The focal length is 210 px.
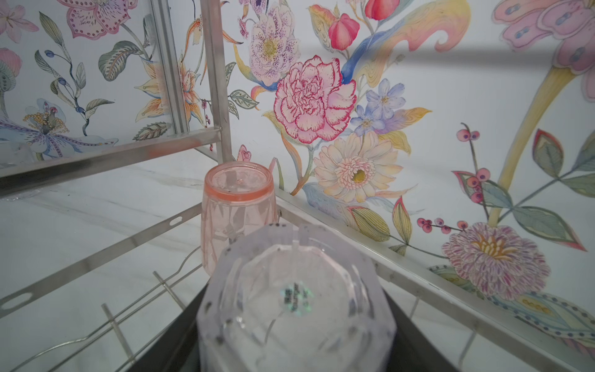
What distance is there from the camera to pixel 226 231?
16.4 centimetres

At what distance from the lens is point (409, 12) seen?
9.32 inches

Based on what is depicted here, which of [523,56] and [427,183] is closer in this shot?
[523,56]

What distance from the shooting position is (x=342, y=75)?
30.4 cm

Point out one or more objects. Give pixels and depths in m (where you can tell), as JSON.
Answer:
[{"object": "pink tumbler", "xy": [238, 209], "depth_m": 0.155}, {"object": "clear tumbler", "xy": [296, 306]}]

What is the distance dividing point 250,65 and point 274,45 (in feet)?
0.232

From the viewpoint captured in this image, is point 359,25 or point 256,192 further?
point 359,25

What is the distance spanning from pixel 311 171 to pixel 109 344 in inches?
12.53

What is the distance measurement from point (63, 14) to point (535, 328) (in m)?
0.878

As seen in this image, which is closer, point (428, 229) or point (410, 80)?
point (410, 80)

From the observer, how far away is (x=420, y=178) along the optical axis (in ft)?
0.908

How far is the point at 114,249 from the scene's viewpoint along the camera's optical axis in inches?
6.50

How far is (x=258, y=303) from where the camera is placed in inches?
2.84

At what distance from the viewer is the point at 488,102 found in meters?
0.219

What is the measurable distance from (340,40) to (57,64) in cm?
57.2

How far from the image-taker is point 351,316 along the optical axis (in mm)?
68

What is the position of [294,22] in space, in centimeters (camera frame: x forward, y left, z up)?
(32.5, -0.9, 22.5)

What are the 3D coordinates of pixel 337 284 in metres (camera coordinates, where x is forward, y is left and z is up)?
(0.076, -0.017, -0.037)
